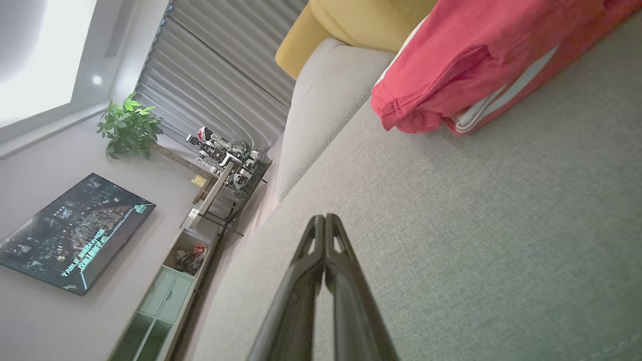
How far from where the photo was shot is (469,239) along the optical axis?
0.578 ft

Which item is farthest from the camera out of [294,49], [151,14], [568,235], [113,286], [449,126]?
[151,14]

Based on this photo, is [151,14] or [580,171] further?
[151,14]

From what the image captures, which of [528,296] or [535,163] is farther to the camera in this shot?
[535,163]

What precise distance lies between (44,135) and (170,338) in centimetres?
272.2

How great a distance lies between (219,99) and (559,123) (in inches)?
169.85

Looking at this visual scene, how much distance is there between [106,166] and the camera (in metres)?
2.92

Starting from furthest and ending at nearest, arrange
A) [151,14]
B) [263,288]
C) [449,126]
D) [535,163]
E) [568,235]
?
[151,14] > [263,288] > [449,126] > [535,163] > [568,235]

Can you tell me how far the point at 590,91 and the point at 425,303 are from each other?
0.589 ft

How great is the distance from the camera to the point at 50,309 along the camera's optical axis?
1.77 m

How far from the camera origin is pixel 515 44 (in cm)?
16.1

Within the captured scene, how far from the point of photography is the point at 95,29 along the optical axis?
8.990ft

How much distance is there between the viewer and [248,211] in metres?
2.87

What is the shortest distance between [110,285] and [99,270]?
6.28 inches

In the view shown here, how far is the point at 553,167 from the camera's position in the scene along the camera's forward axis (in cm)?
15.4

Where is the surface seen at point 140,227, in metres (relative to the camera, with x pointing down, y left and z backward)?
(0.505, 1.953, -2.658)

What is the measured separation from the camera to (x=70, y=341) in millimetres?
1737

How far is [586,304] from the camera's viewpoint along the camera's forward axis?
120 mm

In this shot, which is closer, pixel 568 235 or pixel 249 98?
pixel 568 235

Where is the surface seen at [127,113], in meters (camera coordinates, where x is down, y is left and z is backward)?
(-0.870, 2.528, -3.188)

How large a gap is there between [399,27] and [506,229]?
0.55m

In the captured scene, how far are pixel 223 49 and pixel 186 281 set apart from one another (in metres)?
3.07

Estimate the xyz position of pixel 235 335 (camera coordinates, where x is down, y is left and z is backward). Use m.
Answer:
(0.241, 0.135, -0.386)
